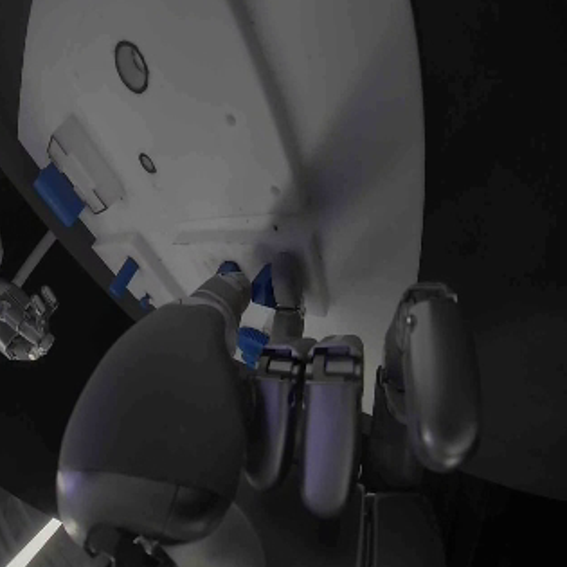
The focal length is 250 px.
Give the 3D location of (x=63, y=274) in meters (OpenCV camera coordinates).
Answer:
(-1.215, -0.074, 1.006)

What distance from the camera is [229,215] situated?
0.130m

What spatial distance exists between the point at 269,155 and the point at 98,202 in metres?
0.159

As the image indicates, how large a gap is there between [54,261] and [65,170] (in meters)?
1.362

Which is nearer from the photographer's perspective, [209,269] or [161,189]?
[161,189]

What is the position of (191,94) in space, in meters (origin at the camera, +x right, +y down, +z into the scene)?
(-0.035, -0.064, 0.085)

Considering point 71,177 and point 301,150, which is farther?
point 71,177

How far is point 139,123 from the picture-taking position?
0.346 ft

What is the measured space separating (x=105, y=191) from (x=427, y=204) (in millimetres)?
212

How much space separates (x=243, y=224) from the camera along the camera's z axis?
5.65 inches

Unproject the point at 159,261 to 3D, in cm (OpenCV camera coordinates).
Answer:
(-13.0, -2.0, 23.6)

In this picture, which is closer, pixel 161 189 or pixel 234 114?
pixel 234 114

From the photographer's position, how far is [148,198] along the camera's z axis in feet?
0.546

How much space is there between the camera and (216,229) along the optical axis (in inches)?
6.29

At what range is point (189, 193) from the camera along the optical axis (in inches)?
5.12

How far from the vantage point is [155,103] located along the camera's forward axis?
0.307ft

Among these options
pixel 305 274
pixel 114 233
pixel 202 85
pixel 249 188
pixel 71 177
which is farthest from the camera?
pixel 114 233

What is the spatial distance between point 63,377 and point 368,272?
4.572 feet

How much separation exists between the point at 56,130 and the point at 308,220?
185 millimetres

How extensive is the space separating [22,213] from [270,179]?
1768mm

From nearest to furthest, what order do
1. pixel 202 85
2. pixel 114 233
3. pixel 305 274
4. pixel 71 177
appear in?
pixel 202 85
pixel 305 274
pixel 71 177
pixel 114 233

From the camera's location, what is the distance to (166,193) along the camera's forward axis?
139mm

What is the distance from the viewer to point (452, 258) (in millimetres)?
98
